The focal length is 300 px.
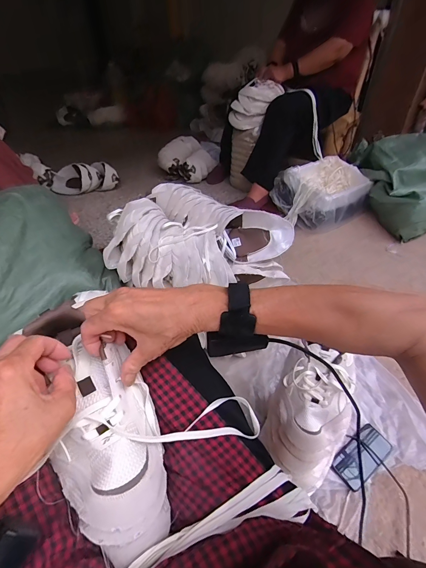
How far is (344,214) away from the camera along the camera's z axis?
49.41 inches

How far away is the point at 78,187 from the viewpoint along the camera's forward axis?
1511 mm

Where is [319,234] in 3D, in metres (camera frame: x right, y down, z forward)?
(0.443, -0.206, 1.255)

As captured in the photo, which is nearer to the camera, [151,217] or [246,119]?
[151,217]

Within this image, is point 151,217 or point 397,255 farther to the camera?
point 397,255

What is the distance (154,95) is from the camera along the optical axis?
6.967 ft

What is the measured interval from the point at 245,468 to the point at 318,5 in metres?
1.756

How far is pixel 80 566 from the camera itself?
292 millimetres

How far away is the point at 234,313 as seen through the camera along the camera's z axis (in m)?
0.298

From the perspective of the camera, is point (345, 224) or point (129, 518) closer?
point (129, 518)

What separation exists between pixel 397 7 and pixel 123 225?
4.995 ft

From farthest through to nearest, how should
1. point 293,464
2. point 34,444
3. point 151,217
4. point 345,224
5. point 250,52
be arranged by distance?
1. point 250,52
2. point 345,224
3. point 151,217
4. point 293,464
5. point 34,444

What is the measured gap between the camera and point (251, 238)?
0.947 meters

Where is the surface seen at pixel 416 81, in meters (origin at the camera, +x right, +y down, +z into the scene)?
(0.925, -0.923, 1.376)

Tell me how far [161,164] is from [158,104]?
0.845 m

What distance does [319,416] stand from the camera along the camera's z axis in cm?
59.5

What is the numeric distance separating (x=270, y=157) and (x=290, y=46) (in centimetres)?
48.3

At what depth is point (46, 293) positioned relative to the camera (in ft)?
2.444

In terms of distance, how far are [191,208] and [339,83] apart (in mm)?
879

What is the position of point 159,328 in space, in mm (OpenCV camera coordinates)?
(-54, 45, 306)

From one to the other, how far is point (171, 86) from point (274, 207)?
1388mm

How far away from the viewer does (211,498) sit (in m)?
0.338

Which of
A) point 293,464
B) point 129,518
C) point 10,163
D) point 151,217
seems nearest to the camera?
point 129,518
